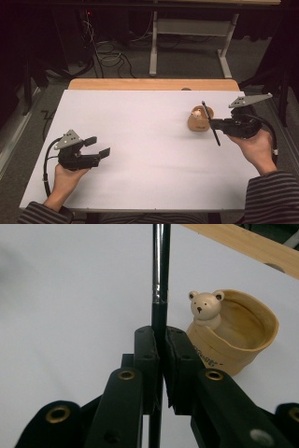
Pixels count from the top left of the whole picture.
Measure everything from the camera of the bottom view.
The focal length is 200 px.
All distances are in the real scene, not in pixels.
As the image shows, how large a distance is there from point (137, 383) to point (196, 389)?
0.069 feet

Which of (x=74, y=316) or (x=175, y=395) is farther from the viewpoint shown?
(x=74, y=316)

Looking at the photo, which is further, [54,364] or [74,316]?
[74,316]

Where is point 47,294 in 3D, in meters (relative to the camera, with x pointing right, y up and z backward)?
(-0.171, 0.069, -0.331)

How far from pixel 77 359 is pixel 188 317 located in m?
0.170

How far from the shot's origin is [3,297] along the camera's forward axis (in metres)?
0.329

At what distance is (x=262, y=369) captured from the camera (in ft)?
0.850

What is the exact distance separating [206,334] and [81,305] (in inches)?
8.08

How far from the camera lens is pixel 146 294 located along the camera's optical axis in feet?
1.070

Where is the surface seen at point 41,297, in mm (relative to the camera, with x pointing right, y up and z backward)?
(-179, 64, -328)

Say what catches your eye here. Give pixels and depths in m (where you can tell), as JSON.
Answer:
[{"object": "thin black pen", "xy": [160, 276]}, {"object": "small tan cup", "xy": [236, 338], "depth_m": 0.264}]

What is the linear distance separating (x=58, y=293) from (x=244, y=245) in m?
0.364

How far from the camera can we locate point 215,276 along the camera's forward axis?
341 mm

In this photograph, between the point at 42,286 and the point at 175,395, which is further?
the point at 42,286

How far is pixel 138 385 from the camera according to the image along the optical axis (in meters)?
0.065

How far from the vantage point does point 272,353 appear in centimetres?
27.0

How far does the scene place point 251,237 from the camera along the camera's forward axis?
0.420 metres

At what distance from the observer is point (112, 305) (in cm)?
31.6
